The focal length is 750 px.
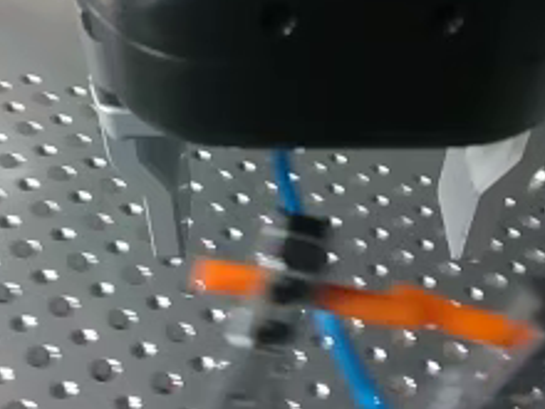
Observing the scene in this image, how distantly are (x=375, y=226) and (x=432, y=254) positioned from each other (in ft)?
0.084

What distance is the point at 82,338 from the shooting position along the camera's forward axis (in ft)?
0.804

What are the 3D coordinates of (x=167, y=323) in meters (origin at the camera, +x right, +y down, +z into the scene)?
(-0.036, 0.041, 0.258)

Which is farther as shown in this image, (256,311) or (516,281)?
(516,281)

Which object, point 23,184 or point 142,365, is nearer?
point 142,365

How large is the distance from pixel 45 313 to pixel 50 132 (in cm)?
8.8

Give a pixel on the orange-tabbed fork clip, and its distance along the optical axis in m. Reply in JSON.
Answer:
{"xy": [375, 303], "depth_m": 0.074}

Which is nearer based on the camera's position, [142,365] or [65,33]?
[142,365]

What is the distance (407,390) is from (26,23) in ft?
0.778

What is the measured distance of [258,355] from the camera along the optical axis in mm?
78

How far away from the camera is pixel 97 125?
31.6 cm

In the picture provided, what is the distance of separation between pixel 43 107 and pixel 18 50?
1.57 inches

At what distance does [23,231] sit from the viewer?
0.269 m

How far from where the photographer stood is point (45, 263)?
0.860 feet

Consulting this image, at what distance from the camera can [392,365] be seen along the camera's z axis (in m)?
0.267

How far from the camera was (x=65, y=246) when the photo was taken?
0.883ft

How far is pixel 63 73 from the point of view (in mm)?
334

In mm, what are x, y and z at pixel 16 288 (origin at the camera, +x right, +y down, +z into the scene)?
(-86, 28, 252)

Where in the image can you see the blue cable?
[343, 350]
